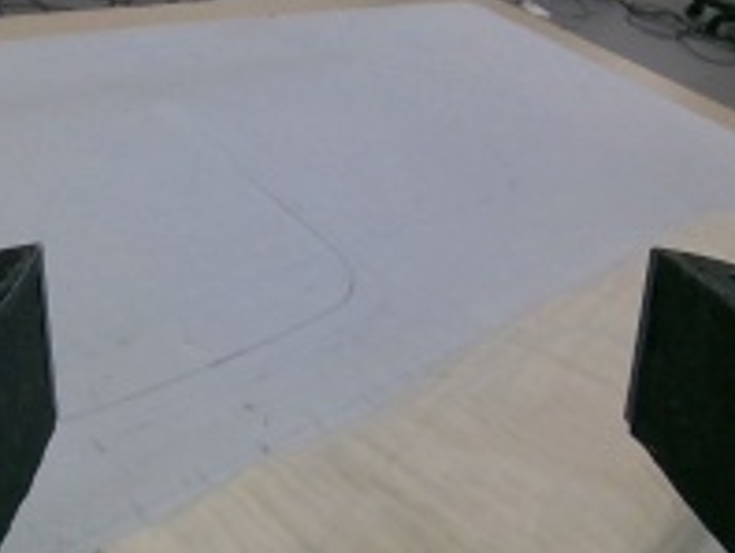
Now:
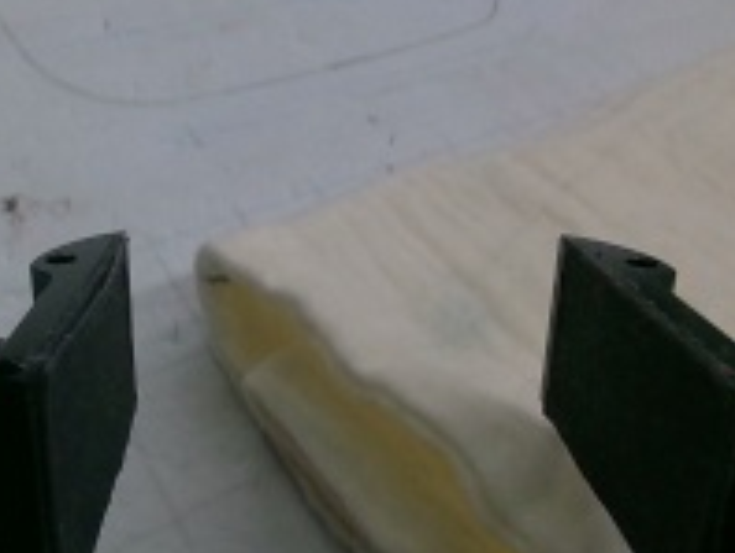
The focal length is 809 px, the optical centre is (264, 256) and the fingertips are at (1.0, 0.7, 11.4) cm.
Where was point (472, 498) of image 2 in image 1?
out of view
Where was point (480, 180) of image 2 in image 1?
[324, 459]
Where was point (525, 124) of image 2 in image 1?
[380, 390]
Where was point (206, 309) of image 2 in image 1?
out of view
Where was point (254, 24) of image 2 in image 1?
[147, 335]
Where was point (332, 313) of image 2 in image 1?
out of view
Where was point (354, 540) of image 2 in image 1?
out of view
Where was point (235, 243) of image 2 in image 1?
[119, 547]
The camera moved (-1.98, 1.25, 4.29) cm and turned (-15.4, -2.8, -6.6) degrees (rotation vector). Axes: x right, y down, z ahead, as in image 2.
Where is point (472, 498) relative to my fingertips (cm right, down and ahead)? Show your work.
In image 1: out of view, so can't triangulate
Depth ≈ 8.7 cm
Right of the camera = (x − centre x) × depth ÷ focal length = (472 − 264) × 8.7 ÷ 809 = 2.2 cm
Down from the camera = (y − centre y) × depth ÷ focal length = (498 − 256) × 8.7 ÷ 809 = 2.6 cm
Offset = (right, down, depth) − fingertips = (2.2, 2.6, 8.7) − (1.0, 0.7, 11.4) = (1.2, 1.9, -2.7) cm
Between the fingers? maybe
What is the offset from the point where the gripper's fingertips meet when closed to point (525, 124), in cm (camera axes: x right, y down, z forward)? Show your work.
In image 1: (380, 390)
Lens distortion: small
Without the rotation = (380, 390) rotated by (15.4, 2.8, 6.6) degrees = (416, 186)
Shift in x = 416 − 525 = -109 px
Pixels from centre = 416 − 264 = 152 px
Depth = (focal length × move right − pixels from centre × move ahead) ÷ shift = (809 × (-1.98) − 152 × 4.29) ÷ (-109) = (-1601.82 − 652.08) ÷ (-109) = -2253.9 ÷ (-109) = 20.7 cm
Right of the camera = (x − centre x) × depth ÷ focal length = (525 − 264) × 20.7 ÷ 809 = 6.7 cm
Down from the camera = (y − centre y) × depth ÷ focal length = (124 − 256) × 20.7 ÷ 809 = -3.4 cm
Offset = (right, down, depth) − fingertips = (6.7, -3.4, 20.7) − (1.0, 0.7, 11.4) = (5.7, -4.1, 9.3) cm
Between the fingers? no
